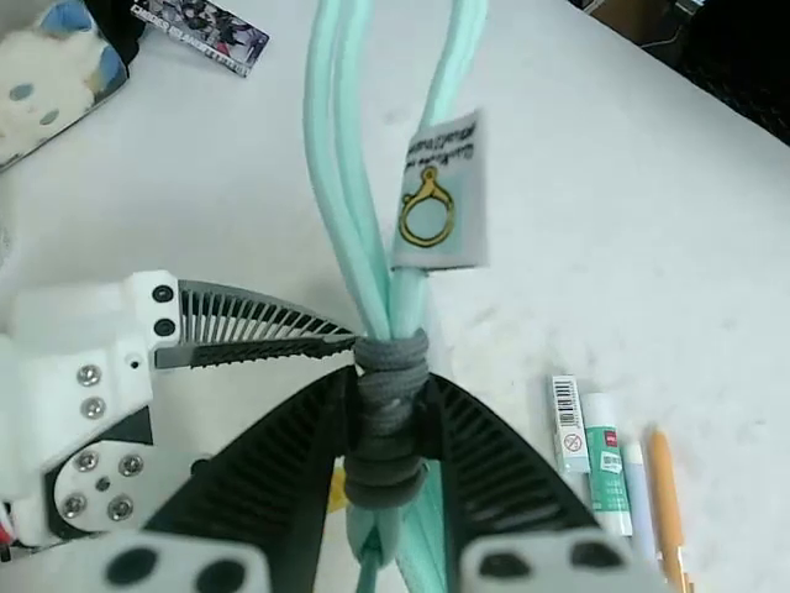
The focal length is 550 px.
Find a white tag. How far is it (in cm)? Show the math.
Location: (438, 199)
Edge pixels: (440, 124), (440, 269)
Apparent size = 269 - 124 = 145 px
Physical size: about 3.3 cm
Distance from the camera = focal length * physical size / apparent size = 550 * 3.3 / 145 = 12.5 cm
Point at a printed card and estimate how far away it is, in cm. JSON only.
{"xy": [205, 31], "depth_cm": 42.3}
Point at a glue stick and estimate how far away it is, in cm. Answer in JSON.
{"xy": [602, 463], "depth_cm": 31.5}
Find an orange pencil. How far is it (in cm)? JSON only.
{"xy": [667, 507], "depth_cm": 31.7}
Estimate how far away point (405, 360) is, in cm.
12.9
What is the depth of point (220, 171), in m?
0.399
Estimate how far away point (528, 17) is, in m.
0.445
